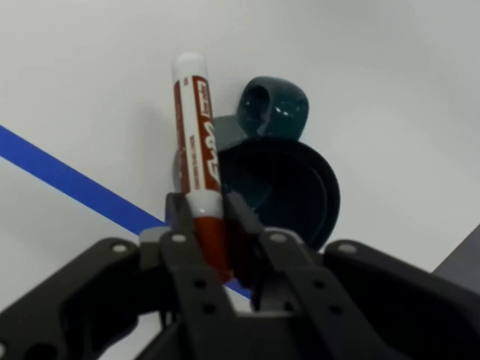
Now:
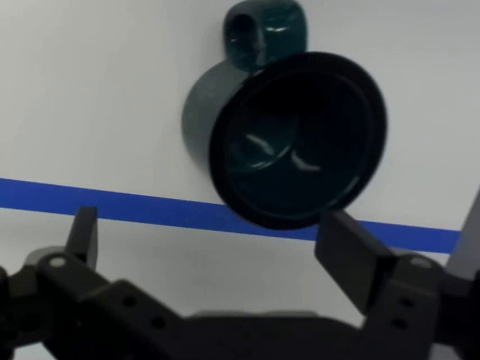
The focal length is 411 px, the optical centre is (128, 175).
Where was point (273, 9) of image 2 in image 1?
[286, 96]
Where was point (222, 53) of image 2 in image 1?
[234, 108]
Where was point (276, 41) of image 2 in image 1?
[278, 122]
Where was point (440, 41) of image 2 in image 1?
[407, 176]
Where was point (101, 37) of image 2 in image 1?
[144, 53]
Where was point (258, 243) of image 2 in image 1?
hidden
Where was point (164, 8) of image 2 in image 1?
[204, 53]
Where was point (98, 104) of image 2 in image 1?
[117, 106]
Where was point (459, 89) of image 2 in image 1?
[407, 220]
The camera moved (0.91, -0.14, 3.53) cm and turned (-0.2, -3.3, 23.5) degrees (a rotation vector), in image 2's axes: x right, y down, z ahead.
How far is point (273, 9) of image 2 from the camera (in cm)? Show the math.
In image 1: (286, 96)
Lens distortion: small
With the camera's turn undone = (286, 96) rotated by (0.2, 3.3, -23.5) degrees = (267, 30)
Disparity in y = 30 - 9 = 21 px
Pixels from centre = 30 - 175 = -145 px
Depth = (focal length * move down - pixels from centre * move ahead) / disparity = (411 * (-0.14) - (-145) * 3.53) / 21 = (-57.54 - (-511.85)) / 21 = 454.31 / 21 = 21.6 cm
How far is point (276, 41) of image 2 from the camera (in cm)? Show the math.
In image 1: (278, 122)
Lens distortion: small
With the camera's turn undone = (278, 122) rotated by (0.2, 3.3, -23.5) degrees = (270, 58)
Disparity in y = 58 - 41 = 17 px
Pixels from centre = 58 - 175 = -117 px
Depth = (focal length * move down - pixels from centre * move ahead) / disparity = (411 * (-0.14) - (-117) * 3.53) / 17 = (-57.54 - (-413.01)) / 17 = 355.47 / 17 = 20.9 cm
